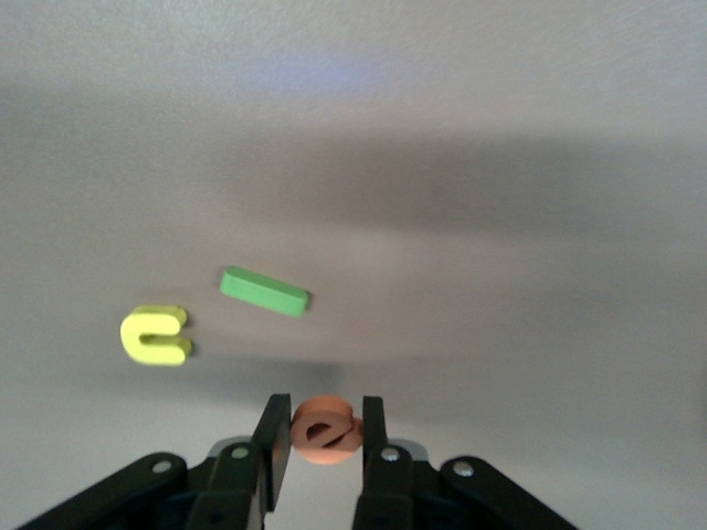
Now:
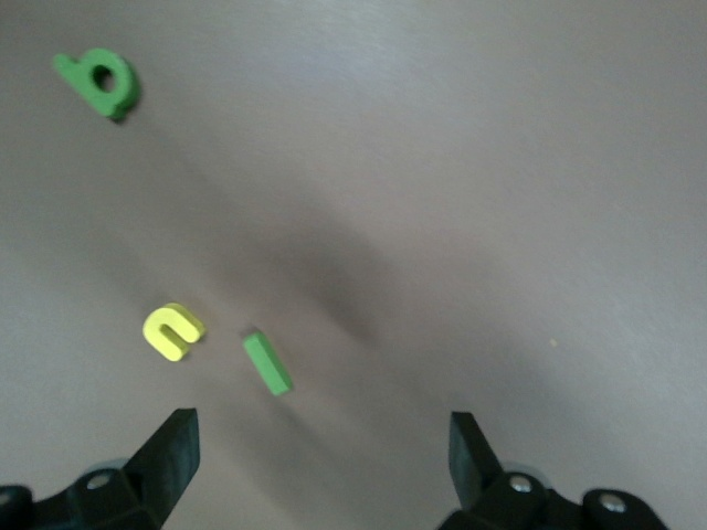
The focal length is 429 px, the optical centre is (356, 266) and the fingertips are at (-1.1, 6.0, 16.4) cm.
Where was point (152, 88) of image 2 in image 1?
out of view
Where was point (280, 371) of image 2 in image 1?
[283, 288]
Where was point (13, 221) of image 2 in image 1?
out of view
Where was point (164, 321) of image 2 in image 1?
[139, 332]
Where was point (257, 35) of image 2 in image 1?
out of view
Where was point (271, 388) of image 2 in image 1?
[286, 311]
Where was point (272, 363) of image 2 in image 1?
[267, 288]
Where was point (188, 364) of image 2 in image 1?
[202, 357]
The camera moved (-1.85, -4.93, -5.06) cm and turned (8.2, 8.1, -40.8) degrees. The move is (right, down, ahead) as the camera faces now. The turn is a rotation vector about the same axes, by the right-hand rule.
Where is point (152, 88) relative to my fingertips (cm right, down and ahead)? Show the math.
In image 1: out of view, so can't triangulate
Estimated depth: about 18.6 cm
Right of the camera = (x - centre x) * depth / focal length = (152 - 356) * 18.6 / 429 = -8.8 cm
Down from the camera = (y - centre y) * depth / focal length = (88 - 266) * 18.6 / 429 = -7.7 cm
Offset = (right, down, depth) - fingertips = (-8.8, -7.7, 18.6) - (-1.1, 6.0, 16.4) = (-7.7, -13.7, 2.2) cm
Would closing now pinch that exact spot? no
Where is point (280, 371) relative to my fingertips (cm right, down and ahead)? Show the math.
In image 1: (283, 288)
Lens distortion: small
Without the rotation = (283, 288) rotated by (-8.2, -8.1, 40.8) degrees = (205, 270)
Disparity in y = 270 - 371 = -101 px
Pixels from centre = 270 - 266 = 4 px
Depth = (focal length * move down - pixels from centre * move ahead) / disparity = (429 * (-4.93) - 4 * (-5.06)) / (-101) = (-2114.97 - (-20.24)) / (-101) = -2094.73 / (-101) = 20.7 cm
Right of the camera = (x - centre x) * depth / focal length = (280 - 356) * 20.7 / 429 = -3.7 cm
Down from the camera = (y - centre y) * depth / focal length = (371 - 266) * 20.7 / 429 = 5.1 cm
Offset = (right, down, depth) - fingertips = (-3.7, 5.1, 20.7) - (-1.1, 6.0, 16.4) = (-2.6, -0.9, 4.3) cm
Would closing now pinch that exact spot? no
